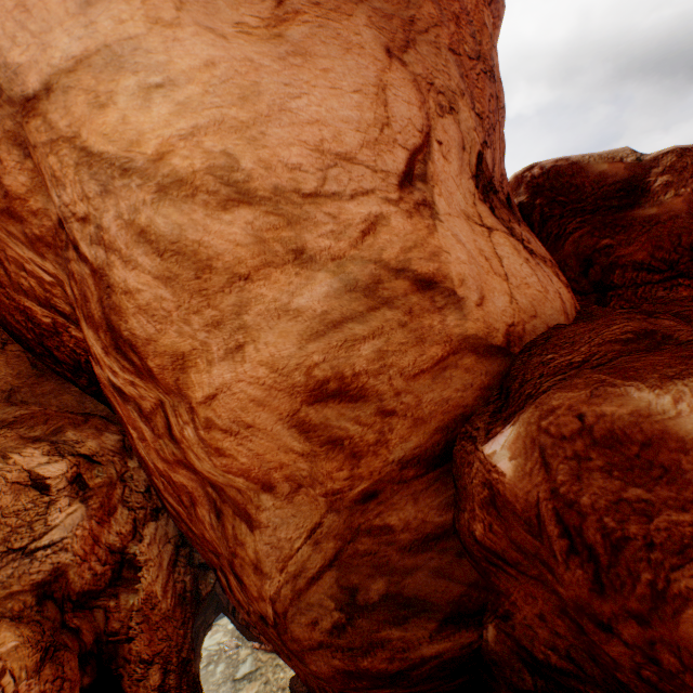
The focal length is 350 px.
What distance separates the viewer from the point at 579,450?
206 inches

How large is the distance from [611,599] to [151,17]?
12.3 m

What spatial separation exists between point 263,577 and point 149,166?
874 centimetres

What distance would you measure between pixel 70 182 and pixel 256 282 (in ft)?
13.0

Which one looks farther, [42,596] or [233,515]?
[42,596]

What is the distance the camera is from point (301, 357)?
20.4 feet

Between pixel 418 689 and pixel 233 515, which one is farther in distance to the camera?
pixel 418 689

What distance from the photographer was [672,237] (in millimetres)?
16016

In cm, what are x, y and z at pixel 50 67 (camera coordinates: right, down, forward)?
(-532, -501, 623)

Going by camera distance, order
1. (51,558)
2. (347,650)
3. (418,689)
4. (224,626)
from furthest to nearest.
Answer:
1. (224,626)
2. (51,558)
3. (418,689)
4. (347,650)

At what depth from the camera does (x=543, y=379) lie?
21.2 feet

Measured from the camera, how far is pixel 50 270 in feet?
30.3

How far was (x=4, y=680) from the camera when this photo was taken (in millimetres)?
6996

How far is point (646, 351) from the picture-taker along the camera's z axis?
18.3 feet

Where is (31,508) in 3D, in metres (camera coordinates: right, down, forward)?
(-8.49, 4.37, 9.35)

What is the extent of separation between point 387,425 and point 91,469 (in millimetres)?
10145

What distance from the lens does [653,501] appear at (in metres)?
4.74

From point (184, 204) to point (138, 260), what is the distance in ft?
4.57

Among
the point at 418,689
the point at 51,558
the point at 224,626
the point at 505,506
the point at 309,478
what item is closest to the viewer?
the point at 505,506

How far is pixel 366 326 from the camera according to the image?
6430mm

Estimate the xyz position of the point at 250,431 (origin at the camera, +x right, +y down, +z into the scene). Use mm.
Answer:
(-1885, 1672, 6816)

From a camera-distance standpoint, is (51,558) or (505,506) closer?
(505,506)

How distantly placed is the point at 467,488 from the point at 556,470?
80.0 inches
